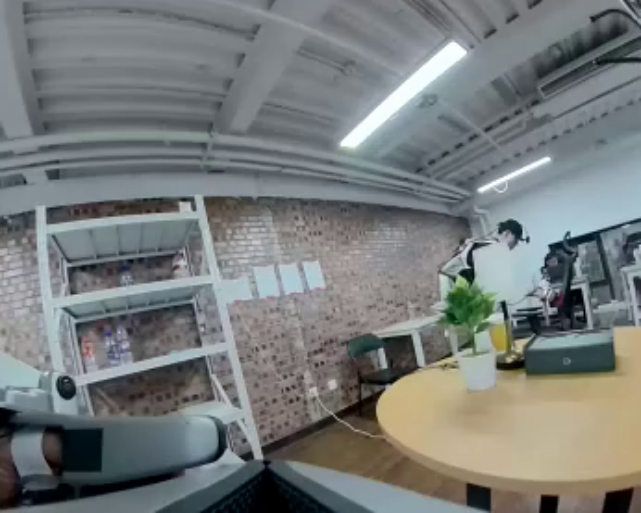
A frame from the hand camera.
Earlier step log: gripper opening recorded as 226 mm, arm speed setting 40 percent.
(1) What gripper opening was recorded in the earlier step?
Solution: The recorded gripper opening was 226 mm.
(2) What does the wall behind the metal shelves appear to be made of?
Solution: Brick
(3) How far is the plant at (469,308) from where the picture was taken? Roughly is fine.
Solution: Approx. 0.8 m
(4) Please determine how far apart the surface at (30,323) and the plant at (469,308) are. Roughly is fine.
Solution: Approx. 2.7 m
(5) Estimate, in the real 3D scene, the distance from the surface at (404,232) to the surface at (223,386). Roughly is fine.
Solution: Approx. 3.4 m
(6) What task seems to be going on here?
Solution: It isn't clear from this one picture, though a robot or gripper seems to be working near a table with some items on it.
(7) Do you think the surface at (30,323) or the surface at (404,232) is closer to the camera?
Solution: The surface at (30,323)
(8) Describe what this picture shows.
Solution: A wide-angle view of a workshop-like room with a round wooden table holding a potted plant and a dark box, white shelves against a patterned wall, and a person in a dark cap in the background.
